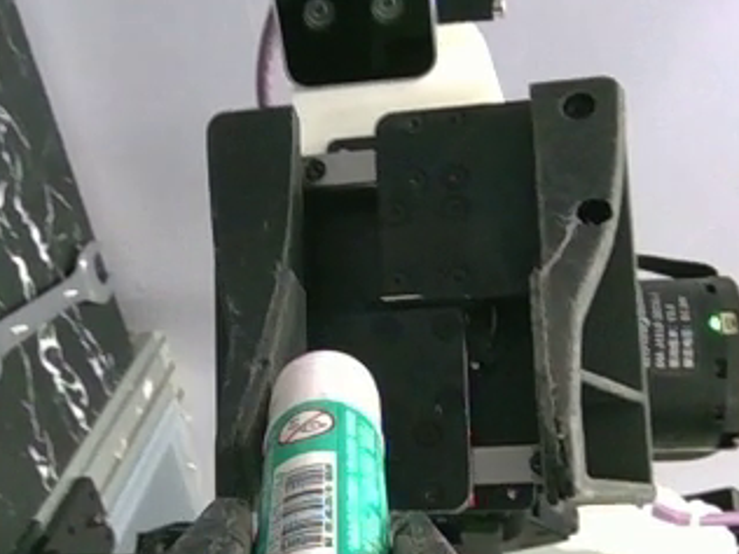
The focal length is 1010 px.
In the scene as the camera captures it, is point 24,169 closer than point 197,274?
Yes

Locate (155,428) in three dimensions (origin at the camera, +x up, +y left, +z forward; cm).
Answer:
(-13.1, 18.4, 85.3)

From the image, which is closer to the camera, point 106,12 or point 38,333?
point 38,333

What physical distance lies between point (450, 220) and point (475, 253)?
1.0 cm

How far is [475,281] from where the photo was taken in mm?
243

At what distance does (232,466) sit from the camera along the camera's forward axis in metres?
0.185

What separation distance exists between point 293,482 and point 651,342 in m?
0.193

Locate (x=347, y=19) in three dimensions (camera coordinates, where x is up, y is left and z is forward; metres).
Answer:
(0.066, 0.006, 0.273)

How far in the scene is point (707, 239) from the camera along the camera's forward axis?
76.6cm

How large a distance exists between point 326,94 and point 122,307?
2.044 feet

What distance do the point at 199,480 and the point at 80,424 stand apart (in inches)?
9.10

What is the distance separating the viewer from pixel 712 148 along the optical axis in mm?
735

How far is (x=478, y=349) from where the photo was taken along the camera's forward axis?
245 mm

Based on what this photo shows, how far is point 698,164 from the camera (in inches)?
29.21

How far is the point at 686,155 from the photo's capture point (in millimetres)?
739

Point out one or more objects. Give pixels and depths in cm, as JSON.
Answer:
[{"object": "silver wrench", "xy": [26, 312], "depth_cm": 67.3}, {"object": "green-and-white glue stick", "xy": [323, 522], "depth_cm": 12.8}]

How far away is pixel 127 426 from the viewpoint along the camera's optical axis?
806 mm

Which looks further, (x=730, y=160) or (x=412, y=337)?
(x=730, y=160)
